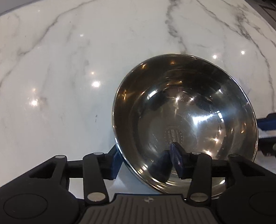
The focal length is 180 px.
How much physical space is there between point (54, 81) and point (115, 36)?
11.8 centimetres

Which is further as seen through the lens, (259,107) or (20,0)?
(20,0)

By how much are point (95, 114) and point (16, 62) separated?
16.0cm

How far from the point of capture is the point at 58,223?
0.141 ft

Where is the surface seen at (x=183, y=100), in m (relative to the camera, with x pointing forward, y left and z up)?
(0.174, -0.046, 0.012)

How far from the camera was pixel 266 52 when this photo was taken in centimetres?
30.5

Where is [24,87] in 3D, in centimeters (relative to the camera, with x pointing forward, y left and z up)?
(19.8, 15.3, 3.2)

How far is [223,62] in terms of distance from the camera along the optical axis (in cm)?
26.1

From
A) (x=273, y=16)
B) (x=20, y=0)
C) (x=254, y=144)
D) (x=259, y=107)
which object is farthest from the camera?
(x=273, y=16)

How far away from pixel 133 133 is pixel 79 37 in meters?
0.187

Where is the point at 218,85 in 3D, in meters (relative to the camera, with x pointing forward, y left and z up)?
(0.164, -0.083, 0.026)

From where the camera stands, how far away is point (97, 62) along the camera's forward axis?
0.228 meters

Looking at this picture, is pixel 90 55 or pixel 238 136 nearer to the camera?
pixel 238 136

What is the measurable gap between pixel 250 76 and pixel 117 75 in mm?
230

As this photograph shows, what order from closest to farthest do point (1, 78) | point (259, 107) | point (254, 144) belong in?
point (254, 144) < point (1, 78) < point (259, 107)

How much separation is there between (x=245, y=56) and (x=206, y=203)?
1.064 feet

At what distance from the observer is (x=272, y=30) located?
1.232ft

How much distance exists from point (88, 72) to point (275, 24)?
2.071 metres

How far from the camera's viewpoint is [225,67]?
257 millimetres

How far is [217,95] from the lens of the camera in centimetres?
16.8

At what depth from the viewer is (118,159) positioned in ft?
0.399

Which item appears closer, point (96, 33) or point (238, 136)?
point (238, 136)

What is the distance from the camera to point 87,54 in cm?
23.1
